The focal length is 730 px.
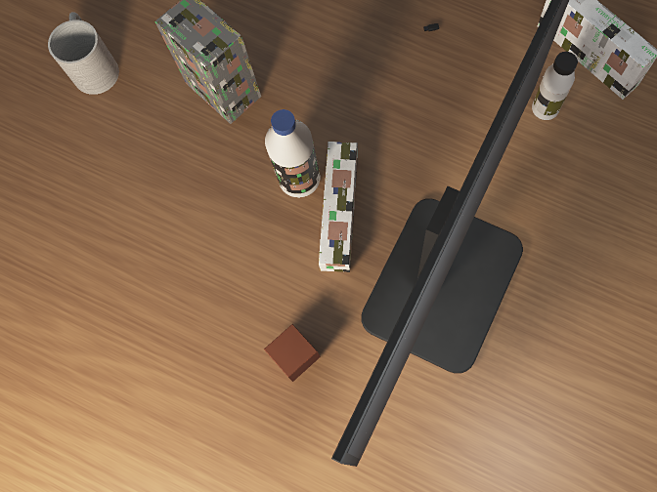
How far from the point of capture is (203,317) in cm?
104.2

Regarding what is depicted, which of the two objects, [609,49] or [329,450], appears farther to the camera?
[609,49]

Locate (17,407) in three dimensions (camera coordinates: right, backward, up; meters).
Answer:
(-0.427, -1.023, -0.222)

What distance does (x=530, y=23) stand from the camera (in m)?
1.146

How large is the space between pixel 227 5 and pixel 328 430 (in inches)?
27.36

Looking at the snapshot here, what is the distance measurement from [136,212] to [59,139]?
0.178 m

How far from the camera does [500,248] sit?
1031 mm

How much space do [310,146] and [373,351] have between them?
29.5 cm

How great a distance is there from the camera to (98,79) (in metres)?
1.129

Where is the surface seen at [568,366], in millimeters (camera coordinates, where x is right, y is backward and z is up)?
(329, -985, -166)

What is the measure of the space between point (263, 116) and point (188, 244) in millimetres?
230

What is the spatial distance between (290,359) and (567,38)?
25.26 inches

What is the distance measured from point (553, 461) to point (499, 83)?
56.4cm

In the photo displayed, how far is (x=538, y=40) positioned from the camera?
618 mm

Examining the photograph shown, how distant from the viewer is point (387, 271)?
103.2cm

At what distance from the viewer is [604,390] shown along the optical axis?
3.187 ft

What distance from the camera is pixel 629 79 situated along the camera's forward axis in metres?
1.050

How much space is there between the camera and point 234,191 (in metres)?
1.096

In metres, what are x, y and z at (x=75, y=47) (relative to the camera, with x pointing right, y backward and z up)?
(-0.390, -1.148, 0.308)
